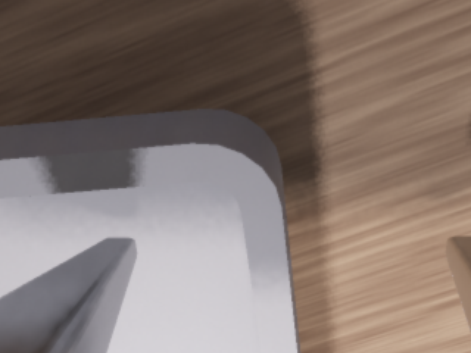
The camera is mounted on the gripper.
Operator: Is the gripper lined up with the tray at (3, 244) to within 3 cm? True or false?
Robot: false
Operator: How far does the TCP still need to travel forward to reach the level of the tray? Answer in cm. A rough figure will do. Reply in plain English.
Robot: 1 cm along the approach axis.
